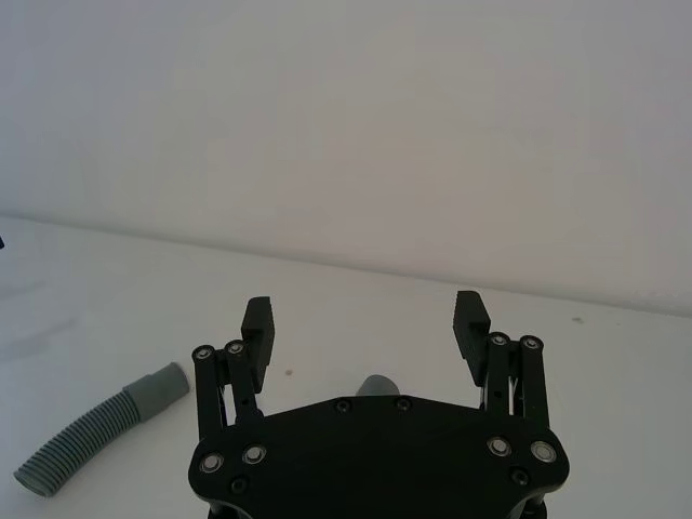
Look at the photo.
i need the depth for the spot at (54, 41)
Close to 17.1 inches.

i need the depth for the spot at (199, 298)
Close to 16.3 inches.

i need the depth for the spot at (208, 75)
Close to 16.3 inches.

i need the depth for the spot at (260, 169)
Close to 18.5 inches.

i need the depth for the spot at (401, 504)
Close to 3.7 inches.

i need the depth for the spot at (463, 141)
Close to 15.3 inches.

what is distance of the spot at (89, 180) to the camera
It's about 21.2 inches away.

Distance between the spot at (199, 298) and the spot at (401, 504) please
I'd say 14.0 inches.

